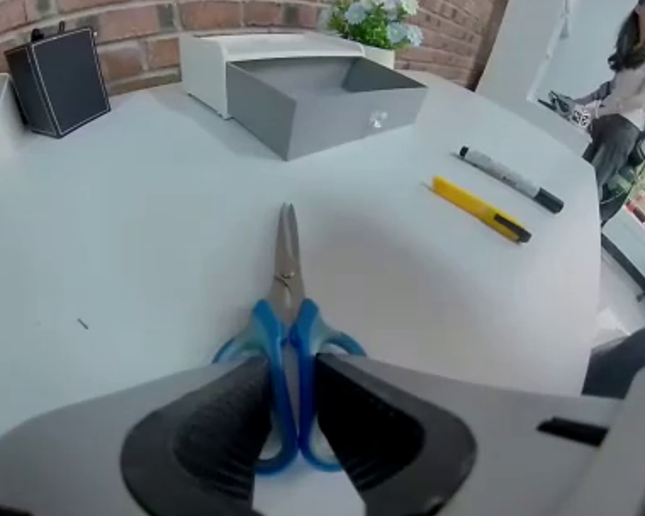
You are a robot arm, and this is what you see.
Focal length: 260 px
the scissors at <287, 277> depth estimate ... 14.6 cm
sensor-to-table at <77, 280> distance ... 11.3 cm
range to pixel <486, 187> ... 26.2 cm
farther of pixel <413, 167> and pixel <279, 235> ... pixel <413, 167>
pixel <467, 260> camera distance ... 18.7 cm
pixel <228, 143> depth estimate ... 22.6 cm
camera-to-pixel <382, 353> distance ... 13.3 cm
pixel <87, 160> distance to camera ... 17.5 cm
